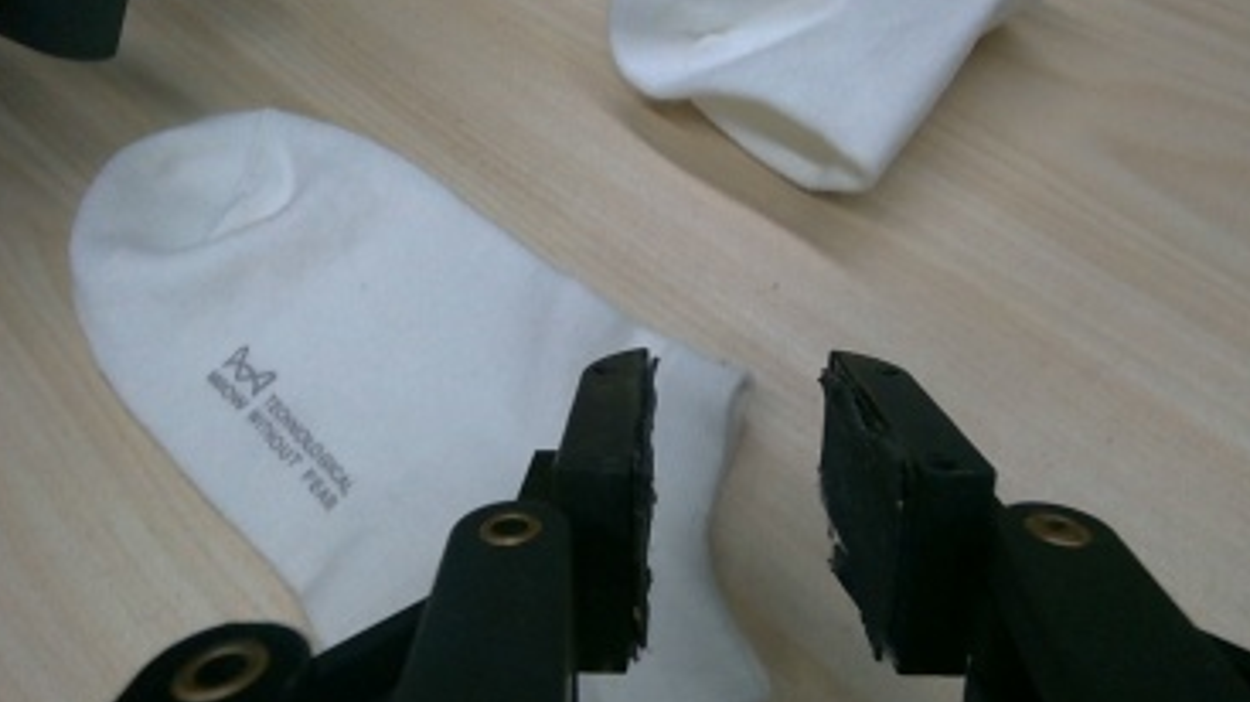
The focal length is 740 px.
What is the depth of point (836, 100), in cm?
15.0
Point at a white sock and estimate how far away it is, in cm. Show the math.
Pixel: (345, 345)
Edge pixels: (314, 624), (541, 264)
Size in pixels = sqrt((541 - 314)**2 + (624 - 264)**2) = 426 px
True size ~ 8.4 cm
Depth = focal length * true size / size in pixels = 740 * 8.4 / 426 = 14.6 cm
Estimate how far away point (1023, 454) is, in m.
0.142
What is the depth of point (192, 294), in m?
0.163
